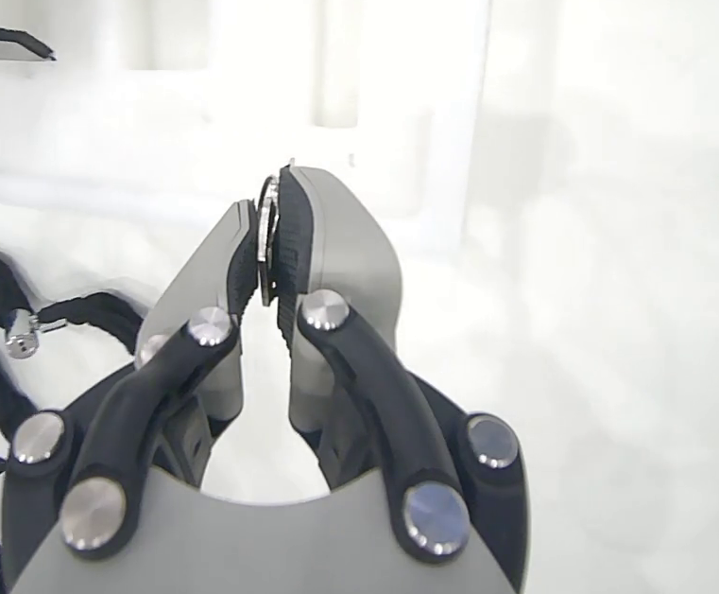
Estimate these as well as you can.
Query: which is deeper the surface at 393,371 or the flat metal key located at 264,223
Result: the flat metal key located at 264,223
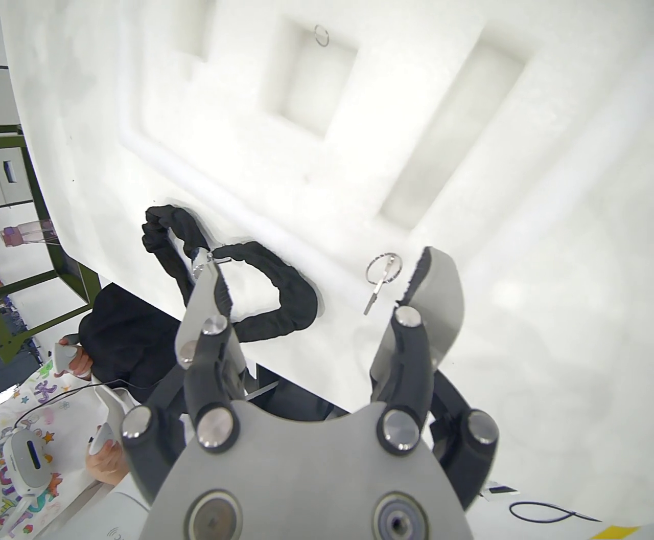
Query: which is deeper the surface at 450,284 or the small silver key located at 379,283
Result: the small silver key located at 379,283
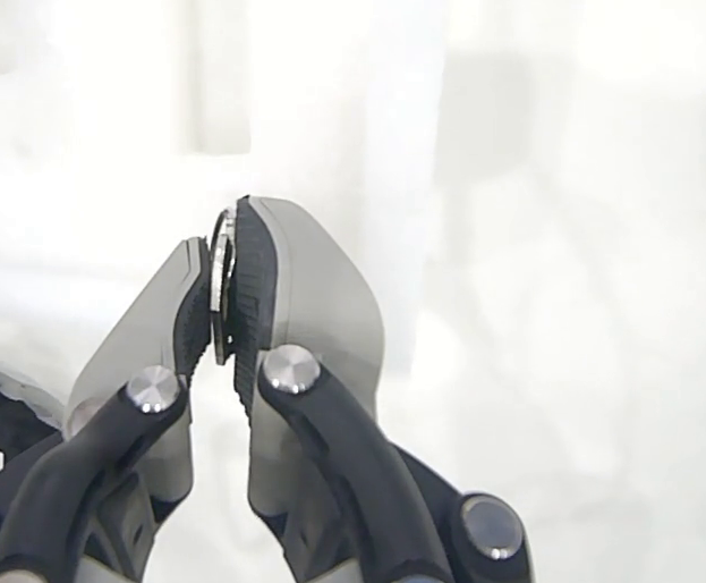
Query: which is deeper the surface at 292,377 or the key located at 221,284
Result: the key located at 221,284
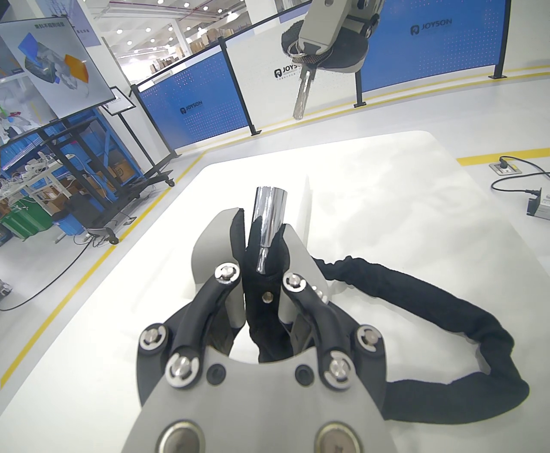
Query: which is deeper the chrome lock located at 270,215 or the key located at 303,92
Result: the key
